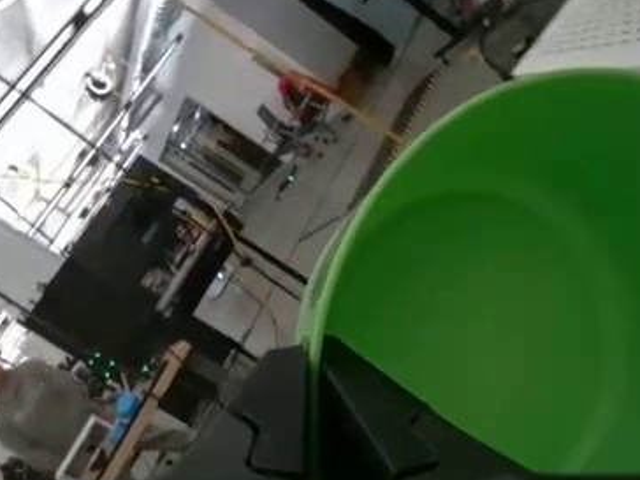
> How far does the camera sit from pixel <509, 407>?
0.16 m
> Can you tell me which is farther away, pixel <449, 403> or pixel <64, 7>?
Pixel <64, 7>
> How much distance lies between pixel <426, 285> and pixel <97, 340>, point to point?
2.84 m
> Depth reading at pixel <341, 64>?
5.42 m
> What's the distance from my viewpoint to pixel <95, 241>?
2.59 m
> Kindly provide the distance between pixel <341, 64> and pixel <509, 407>.
5.52 m
> How far away does pixel <426, 285> sit from the point where this was shot?
0.16 m
> Could you work out the distance between pixel <449, 403> and pixel <64, 7>?
4.32 m
